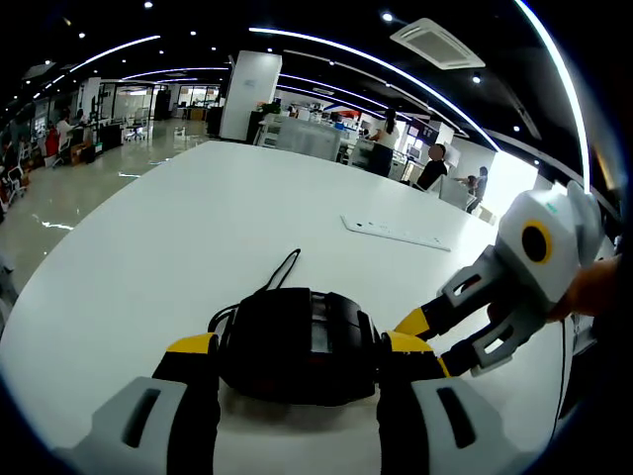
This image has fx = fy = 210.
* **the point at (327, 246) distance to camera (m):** 0.29
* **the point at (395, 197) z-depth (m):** 0.66
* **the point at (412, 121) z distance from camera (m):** 2.84
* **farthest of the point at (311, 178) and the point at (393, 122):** point at (393, 122)
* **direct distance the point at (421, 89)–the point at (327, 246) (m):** 5.55
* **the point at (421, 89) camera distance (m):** 3.44
